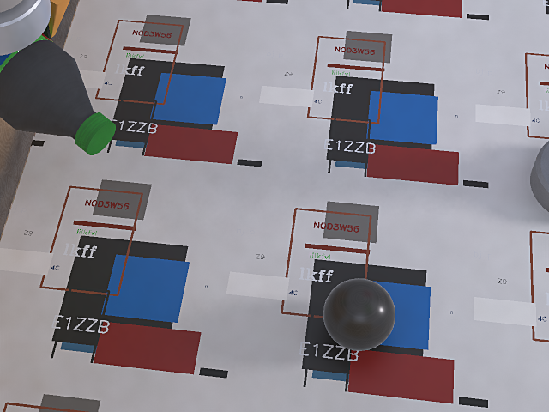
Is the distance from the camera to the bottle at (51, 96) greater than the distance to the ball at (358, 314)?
Nope.
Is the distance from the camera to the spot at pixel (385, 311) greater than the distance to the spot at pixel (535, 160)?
Nope.
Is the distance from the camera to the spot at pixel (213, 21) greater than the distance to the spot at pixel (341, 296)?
Yep.
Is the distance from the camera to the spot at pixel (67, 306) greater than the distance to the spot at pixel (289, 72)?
Nope.
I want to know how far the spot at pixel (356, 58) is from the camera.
Roughly 1.057 meters from the viewpoint.
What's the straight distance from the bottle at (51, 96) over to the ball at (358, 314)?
About 0.331 meters apart.
